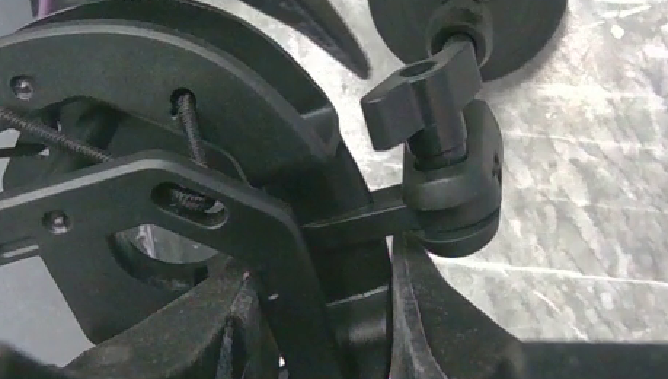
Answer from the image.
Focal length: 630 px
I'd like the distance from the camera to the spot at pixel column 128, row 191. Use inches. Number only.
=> 4.1
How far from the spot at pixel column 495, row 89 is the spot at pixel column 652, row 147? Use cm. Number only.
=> 9.3
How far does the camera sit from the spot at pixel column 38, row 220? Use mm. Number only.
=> 109
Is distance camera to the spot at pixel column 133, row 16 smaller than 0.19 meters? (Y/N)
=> Y.
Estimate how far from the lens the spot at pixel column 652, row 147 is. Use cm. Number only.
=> 34.1
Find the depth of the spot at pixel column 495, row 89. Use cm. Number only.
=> 37.0
